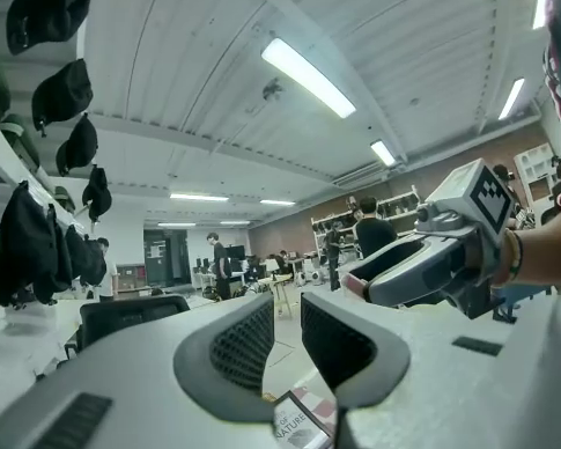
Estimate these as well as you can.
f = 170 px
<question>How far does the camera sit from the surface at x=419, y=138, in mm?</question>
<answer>2768</answer>
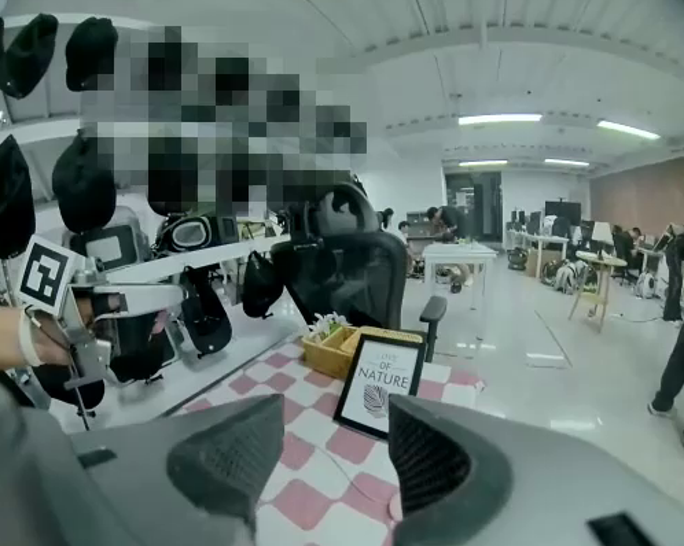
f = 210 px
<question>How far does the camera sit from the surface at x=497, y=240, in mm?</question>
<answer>4175</answer>
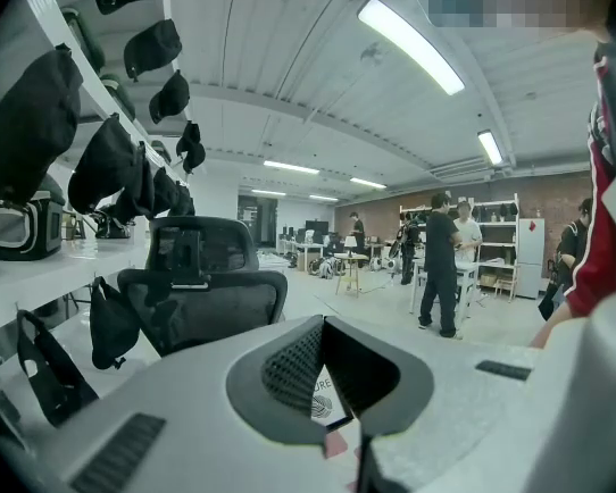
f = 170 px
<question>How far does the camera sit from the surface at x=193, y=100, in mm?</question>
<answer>1641</answer>
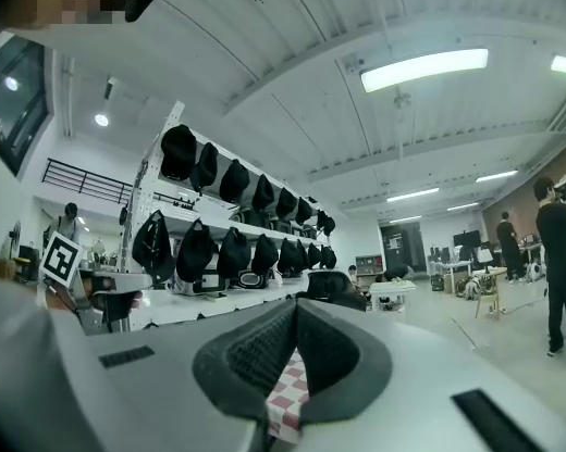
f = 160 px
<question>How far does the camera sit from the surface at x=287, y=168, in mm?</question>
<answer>2802</answer>
